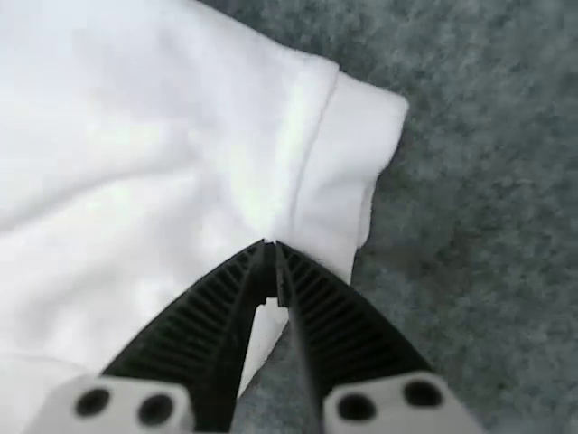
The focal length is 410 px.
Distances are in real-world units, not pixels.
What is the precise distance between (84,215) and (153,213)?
0.074ft

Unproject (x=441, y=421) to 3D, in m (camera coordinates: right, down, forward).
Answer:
(0.026, 0.035, 0.069)

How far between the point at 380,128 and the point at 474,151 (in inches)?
1.13

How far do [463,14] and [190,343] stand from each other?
4.05 inches

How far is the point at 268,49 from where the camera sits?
0.108m

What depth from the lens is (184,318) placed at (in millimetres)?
98

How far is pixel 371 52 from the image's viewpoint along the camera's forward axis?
107mm

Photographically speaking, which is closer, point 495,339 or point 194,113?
point 194,113

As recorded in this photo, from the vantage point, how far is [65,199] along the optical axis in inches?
4.98

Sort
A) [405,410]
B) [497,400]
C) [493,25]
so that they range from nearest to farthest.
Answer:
[405,410] → [493,25] → [497,400]

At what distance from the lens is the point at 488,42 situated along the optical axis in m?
0.105

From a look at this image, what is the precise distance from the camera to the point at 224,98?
11.3cm

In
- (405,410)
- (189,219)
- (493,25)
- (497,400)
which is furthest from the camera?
(497,400)

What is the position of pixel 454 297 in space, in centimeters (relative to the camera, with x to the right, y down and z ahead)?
(5.7, 2.9, 13.8)

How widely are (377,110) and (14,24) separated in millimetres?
98

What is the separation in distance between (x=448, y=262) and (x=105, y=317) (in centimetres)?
11.5

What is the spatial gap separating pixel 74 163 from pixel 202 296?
0.057m

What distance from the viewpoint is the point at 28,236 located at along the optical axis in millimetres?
132

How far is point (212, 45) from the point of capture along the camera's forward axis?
0.108 meters

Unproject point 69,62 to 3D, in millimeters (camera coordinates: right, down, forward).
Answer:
(-58, -40, 112)

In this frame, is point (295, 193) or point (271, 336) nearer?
point (295, 193)

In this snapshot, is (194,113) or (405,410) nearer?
(405,410)

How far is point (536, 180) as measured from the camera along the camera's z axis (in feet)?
0.396
